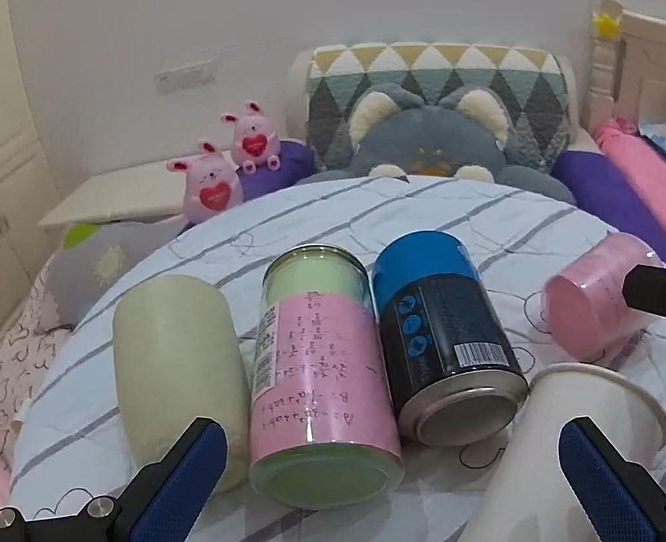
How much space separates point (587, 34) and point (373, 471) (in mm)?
1210

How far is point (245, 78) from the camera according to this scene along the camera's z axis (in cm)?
116.9

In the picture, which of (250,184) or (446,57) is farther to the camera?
(446,57)

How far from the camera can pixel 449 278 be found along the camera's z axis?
0.200 metres

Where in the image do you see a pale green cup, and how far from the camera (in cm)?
(178, 372), 17.6 cm

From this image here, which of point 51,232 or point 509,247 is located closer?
point 509,247

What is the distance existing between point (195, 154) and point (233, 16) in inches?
20.63

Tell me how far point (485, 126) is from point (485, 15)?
1.308 ft

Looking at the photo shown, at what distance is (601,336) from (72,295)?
1.196 meters

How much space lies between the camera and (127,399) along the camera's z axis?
0.172m

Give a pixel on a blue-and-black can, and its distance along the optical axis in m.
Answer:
(445, 346), 0.167 m

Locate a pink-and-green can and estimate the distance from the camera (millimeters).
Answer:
(321, 372), 161 millimeters

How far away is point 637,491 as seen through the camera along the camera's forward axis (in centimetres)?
5.7

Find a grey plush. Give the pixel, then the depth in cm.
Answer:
(425, 144), 81.0 cm

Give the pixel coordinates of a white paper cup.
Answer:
(556,477)

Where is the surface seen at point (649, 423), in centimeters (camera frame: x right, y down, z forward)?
(12.0, 5.7, 11.0)

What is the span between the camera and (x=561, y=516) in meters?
0.100

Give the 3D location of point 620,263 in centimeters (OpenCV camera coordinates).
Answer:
(16.8, -0.8, 19.4)

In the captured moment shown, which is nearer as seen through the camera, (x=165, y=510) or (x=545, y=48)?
(x=165, y=510)

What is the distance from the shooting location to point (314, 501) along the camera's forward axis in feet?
0.526

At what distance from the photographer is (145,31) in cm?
110.9

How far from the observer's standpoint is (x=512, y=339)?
0.764 ft
